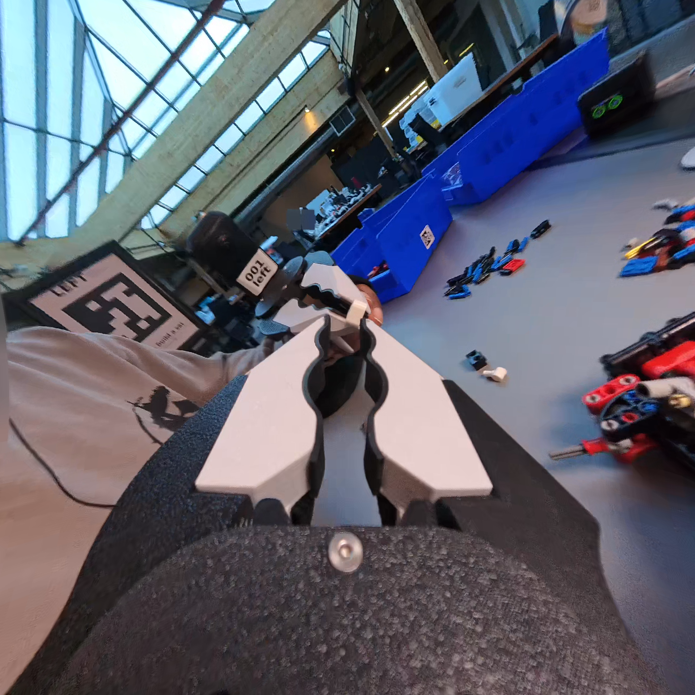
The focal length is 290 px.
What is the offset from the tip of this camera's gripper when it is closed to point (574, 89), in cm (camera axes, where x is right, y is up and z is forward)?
(38.6, 42.4, 34.3)

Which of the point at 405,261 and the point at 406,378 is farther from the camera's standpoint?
the point at 405,261

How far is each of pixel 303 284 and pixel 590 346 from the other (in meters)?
0.213

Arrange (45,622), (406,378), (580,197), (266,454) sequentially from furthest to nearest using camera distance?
(580,197), (45,622), (406,378), (266,454)

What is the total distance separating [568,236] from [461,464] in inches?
13.16

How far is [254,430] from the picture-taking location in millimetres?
76

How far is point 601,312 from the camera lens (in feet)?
0.671

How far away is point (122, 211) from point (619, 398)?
6.372 metres

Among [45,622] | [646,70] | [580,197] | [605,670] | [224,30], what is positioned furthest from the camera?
[224,30]

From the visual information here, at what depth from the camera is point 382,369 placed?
0.099 m

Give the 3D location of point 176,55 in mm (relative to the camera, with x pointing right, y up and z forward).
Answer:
(-2465, 4207, 4202)

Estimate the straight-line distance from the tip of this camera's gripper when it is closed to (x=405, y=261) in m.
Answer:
0.346

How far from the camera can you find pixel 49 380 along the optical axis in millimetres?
289

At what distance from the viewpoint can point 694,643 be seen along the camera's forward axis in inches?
3.62

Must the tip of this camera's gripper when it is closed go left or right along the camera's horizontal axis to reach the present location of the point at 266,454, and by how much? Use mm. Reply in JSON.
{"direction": "left", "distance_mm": 19}

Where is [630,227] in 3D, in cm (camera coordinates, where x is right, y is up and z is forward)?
(24.1, 10.2, 24.9)

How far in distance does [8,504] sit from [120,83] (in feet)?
23.078

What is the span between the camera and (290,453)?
70 millimetres

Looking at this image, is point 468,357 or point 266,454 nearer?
point 266,454

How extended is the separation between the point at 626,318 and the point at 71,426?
17.27 inches

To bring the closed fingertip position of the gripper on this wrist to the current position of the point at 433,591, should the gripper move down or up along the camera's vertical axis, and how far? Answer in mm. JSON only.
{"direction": "down", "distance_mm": 52}

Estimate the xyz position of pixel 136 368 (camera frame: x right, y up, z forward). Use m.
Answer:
(-0.262, -0.026, 0.363)

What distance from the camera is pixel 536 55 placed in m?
2.406

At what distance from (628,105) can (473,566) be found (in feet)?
2.108

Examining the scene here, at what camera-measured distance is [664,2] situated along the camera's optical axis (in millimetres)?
3109

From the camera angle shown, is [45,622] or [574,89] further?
[574,89]

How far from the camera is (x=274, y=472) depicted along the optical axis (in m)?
0.066
